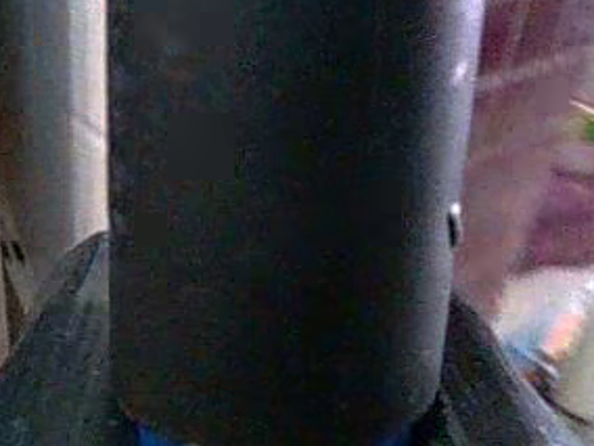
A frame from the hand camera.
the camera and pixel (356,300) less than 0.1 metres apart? Yes
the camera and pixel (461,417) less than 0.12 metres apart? Yes
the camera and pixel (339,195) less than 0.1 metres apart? Yes
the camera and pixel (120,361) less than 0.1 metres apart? Yes
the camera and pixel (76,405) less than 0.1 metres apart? Yes
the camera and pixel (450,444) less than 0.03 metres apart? No
